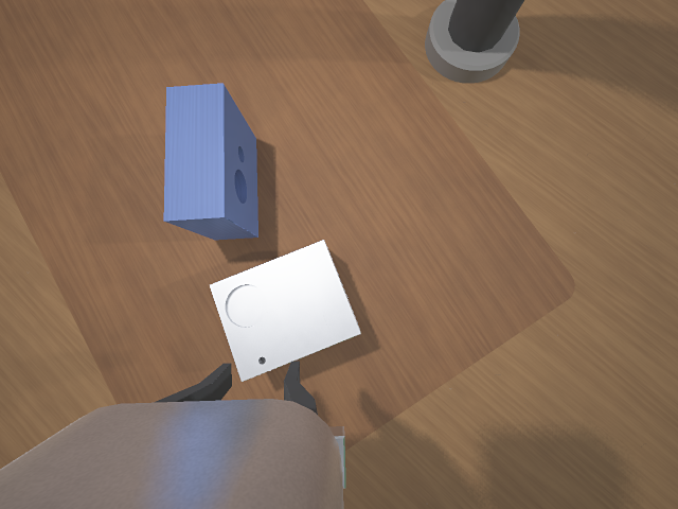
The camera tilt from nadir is 7 degrees.
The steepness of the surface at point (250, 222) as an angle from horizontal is 90 degrees.
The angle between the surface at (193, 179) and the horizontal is 0 degrees.
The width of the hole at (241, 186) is 2.9 cm.
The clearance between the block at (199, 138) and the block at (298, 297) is 3.7 cm.
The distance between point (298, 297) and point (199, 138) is 14.1 cm.
